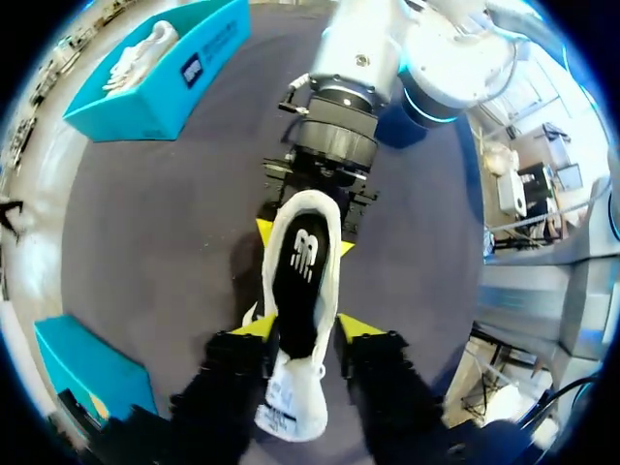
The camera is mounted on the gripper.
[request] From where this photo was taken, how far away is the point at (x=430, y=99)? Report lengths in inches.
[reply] 6.9
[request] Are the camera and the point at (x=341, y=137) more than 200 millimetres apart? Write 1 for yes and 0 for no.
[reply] 0
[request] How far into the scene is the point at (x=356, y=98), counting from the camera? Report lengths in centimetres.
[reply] 16.3
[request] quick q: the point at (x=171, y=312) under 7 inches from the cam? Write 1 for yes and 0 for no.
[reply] 0
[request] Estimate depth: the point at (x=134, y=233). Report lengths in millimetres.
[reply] 246
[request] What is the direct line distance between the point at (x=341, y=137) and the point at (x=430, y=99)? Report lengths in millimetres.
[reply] 149
